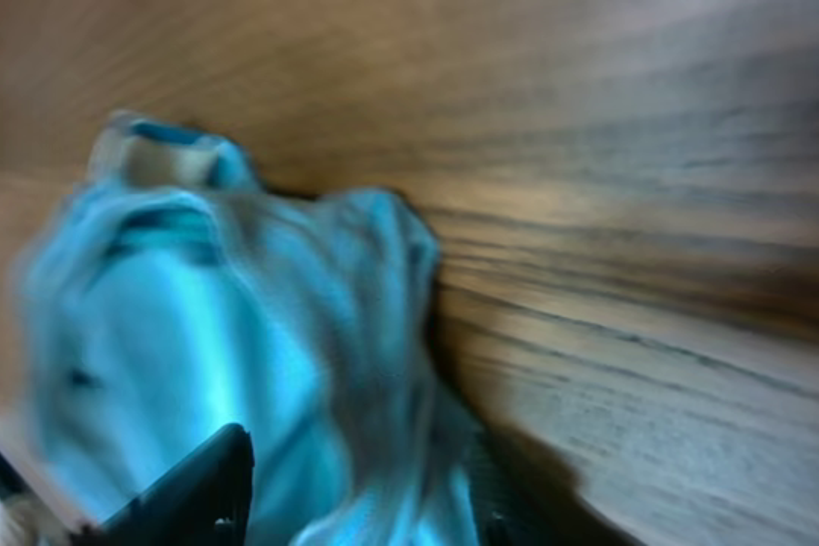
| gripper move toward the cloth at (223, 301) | left: 31 millimeters / up: 19 millimeters / forward: 27 millimeters |
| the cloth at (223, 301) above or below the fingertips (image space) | above |
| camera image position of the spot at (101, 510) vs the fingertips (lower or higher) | lower |
